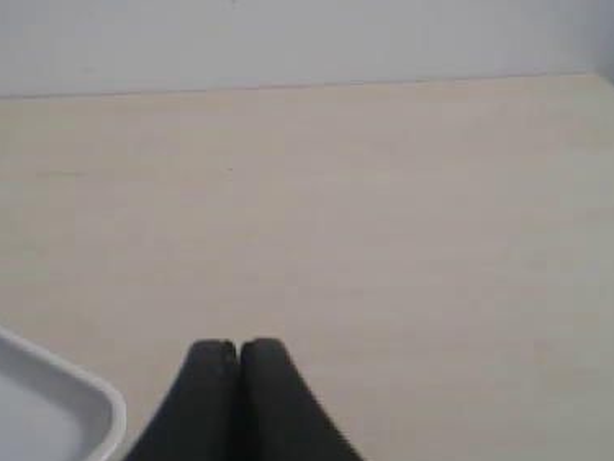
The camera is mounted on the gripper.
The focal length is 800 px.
How far does the point at column 212, row 59 lie from the point of view of this shot? 25 inches.
How far does the point at column 66, row 179 lie from the point of view of this shot? 21 inches.
How far does the point at column 0, row 430 lie from the point of view of this shot? 14 inches.
How far does the point at column 298, row 62 lie from the point of view of this shot? 26 inches.
How far does the point at column 514, row 412 lie from the point of view of this shot? 15 inches.
How far does the point at column 269, row 116 lie from the point of view of this shot? 25 inches.
how far away is the point at column 444, row 386 from the camera in this shot 15 inches.
Please estimate how far the point at column 66, row 179 lies from the point at column 444, row 386. 11 inches.
